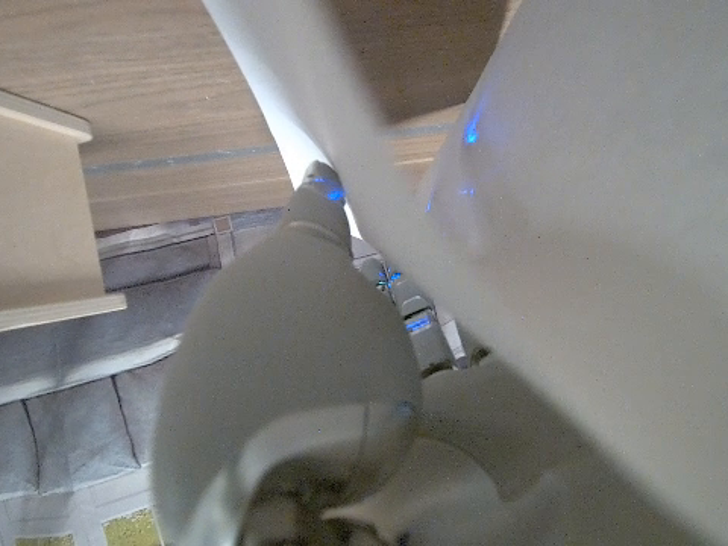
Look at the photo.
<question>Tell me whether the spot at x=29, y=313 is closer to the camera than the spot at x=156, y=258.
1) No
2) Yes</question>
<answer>2</answer>
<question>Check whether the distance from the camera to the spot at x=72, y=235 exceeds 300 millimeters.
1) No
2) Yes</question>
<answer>1</answer>
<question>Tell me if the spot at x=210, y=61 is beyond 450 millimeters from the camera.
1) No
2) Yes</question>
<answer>1</answer>
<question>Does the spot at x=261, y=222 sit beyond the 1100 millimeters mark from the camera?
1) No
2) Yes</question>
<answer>1</answer>
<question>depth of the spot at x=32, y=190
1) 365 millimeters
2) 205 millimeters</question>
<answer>2</answer>
